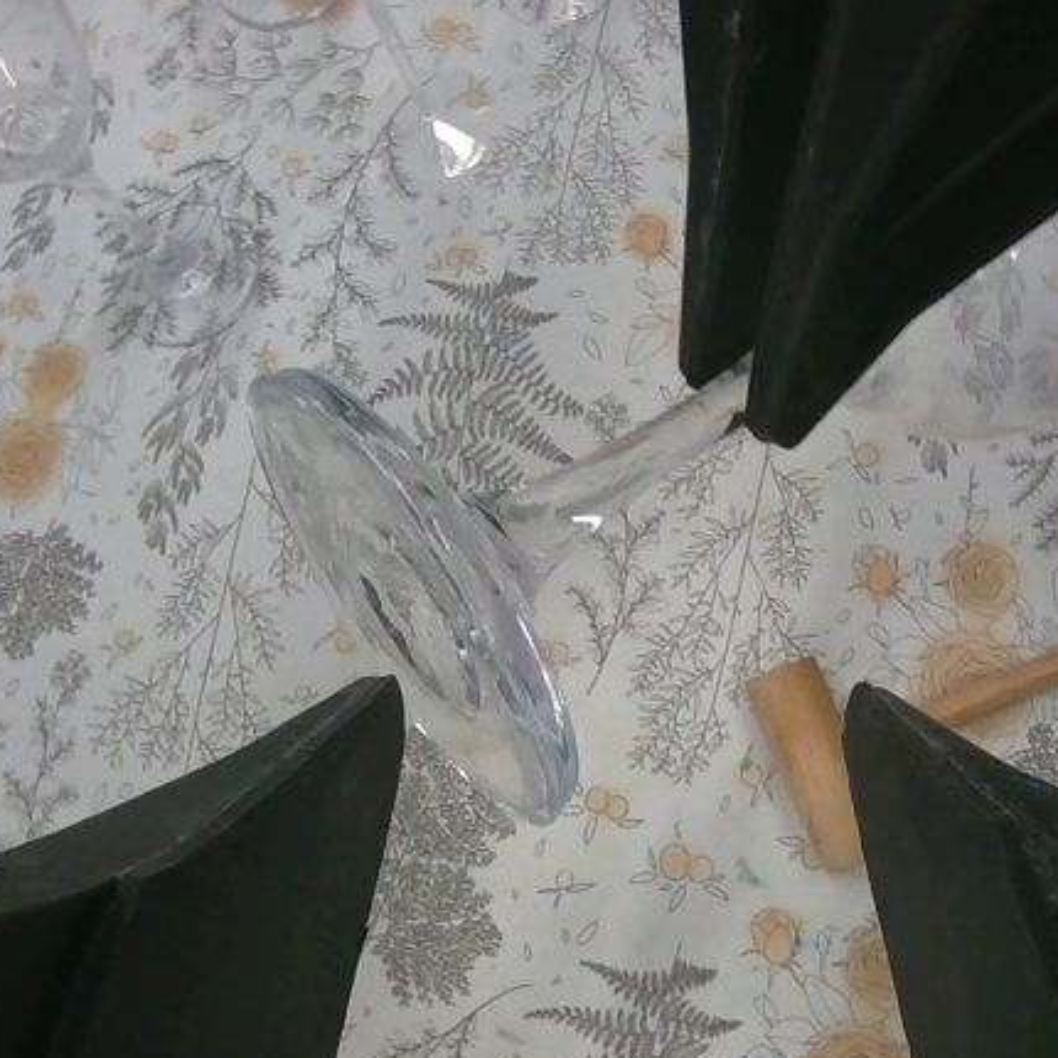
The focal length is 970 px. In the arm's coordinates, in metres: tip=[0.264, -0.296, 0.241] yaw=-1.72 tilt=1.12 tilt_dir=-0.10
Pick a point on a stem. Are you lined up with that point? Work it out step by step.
Stem: pixel (567, 505)
Spot straight below the gripper: (693, 779)
Gap right in the picture ≈ -0.006 m
Gap up in the picture ≈ 0.026 m
Picture right, in the arm's axes = (cos(yaw), sin(yaw)) = (cos(-1.72), sin(-1.72)) = (-0.149, -0.989)
Picture up, in the arm's axes = (-sin(yaw), cos(yaw)) = (0.989, -0.149)
Move = gap right × picture right + gap up × picture up = -0.006 × (-0.149, -0.989) + 0.026 × (0.989, -0.149) = (0.027, 0.002) m
New position = tip + move = (0.264, -0.296) + (0.027, 0.002) = (0.291, -0.294) m
Length of the move = √(0.027² + 0.002²) = 0.027 m
Lined up (within 0.02 m)? 0.027 ≥ 0.02, so no
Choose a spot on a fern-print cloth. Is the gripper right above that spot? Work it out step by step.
Fern-print cloth: pixel (638, 985)
Spot straight below the gripper: (693, 779)
Gap right in the picture ≈ -0.020 m
Gap up in the picture ≈ -0.074 m
Picture right, in the arm's axes = (cos(yaw), sin(yaw)) = (cos(-1.72), sin(-1.72)) = (-0.149, -0.989)
Picture up, in the arm's axes = (-sin(yaw), cos(yaw)) = (0.989, -0.149)
Move = gap right × picture right + gap up × picture up = -0.020 × (-0.149, -0.989) + (-0.074) × (0.989, -0.149) = (-0.070, 0.031) m
New position = tip + move = (0.264, -0.296) + (-0.070, 0.031) = (0.194, -0.265) m
Length of the move = √((-0.070)² + 0.031²) = 0.077 m
Lined up (within 0.02 m)? 0.077 ≥ 0.02, so no
